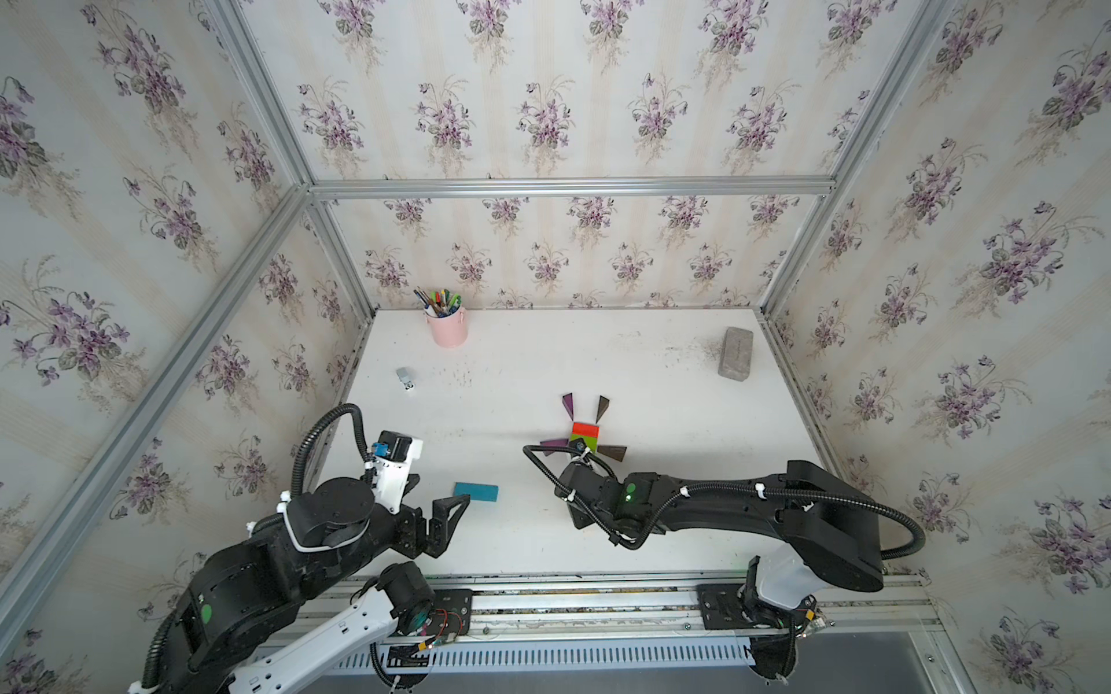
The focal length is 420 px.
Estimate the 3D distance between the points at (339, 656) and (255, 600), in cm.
27.5
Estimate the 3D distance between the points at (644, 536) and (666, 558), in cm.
30.5
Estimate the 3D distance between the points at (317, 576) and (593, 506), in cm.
36.1
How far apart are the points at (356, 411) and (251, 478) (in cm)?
54.6
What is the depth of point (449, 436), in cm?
96.5
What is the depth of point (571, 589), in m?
0.775
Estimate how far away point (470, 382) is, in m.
1.065
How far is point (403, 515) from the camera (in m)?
0.500
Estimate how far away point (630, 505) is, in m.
0.595
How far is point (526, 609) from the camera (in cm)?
75.6
